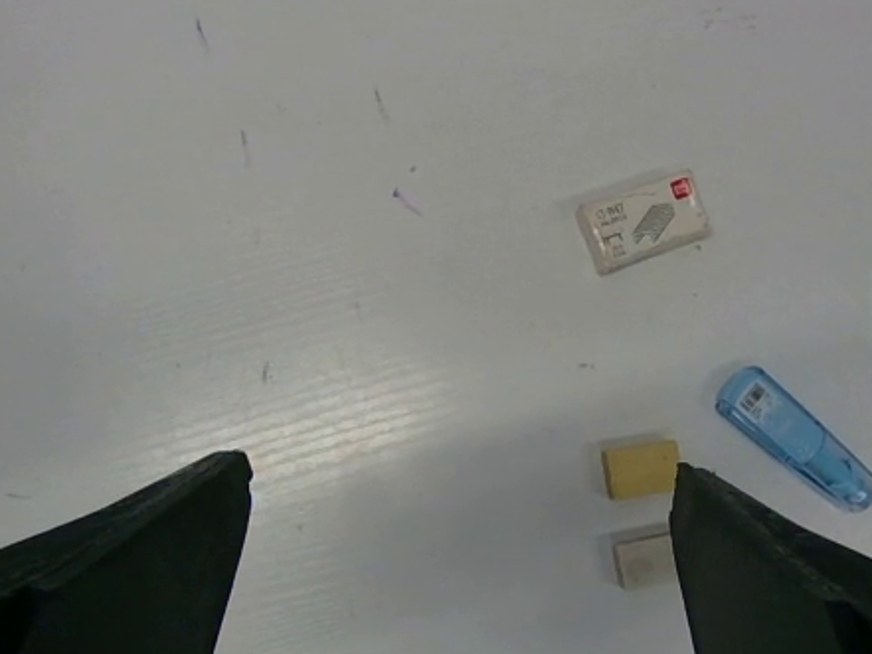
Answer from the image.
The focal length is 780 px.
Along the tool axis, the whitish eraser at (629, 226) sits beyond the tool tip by 19.2 centimetres.
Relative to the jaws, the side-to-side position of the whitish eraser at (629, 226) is 6.8 centimetres to the right.
